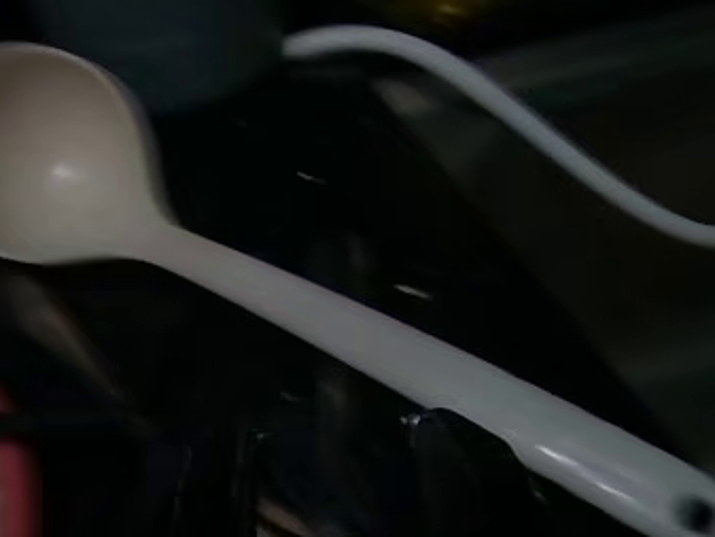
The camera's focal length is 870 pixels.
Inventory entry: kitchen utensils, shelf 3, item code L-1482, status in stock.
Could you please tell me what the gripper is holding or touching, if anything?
No gripper can be clearly made out in this dark photo, so I can't tell whether it is holding or touching anything.

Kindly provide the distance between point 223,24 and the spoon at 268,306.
16 centimetres

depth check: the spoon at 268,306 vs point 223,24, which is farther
Point 223,24

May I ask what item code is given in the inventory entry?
The item code given in the entry is L-1482.

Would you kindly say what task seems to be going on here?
The task isn't clear from this single view, though the camera is close to a pale utensil with a round bowl, so it may involve handling it.

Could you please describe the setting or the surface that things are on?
The setting is very dimly lit, with a dark, mostly black background that has a few shiny glints, and the exact surface can't be identified.

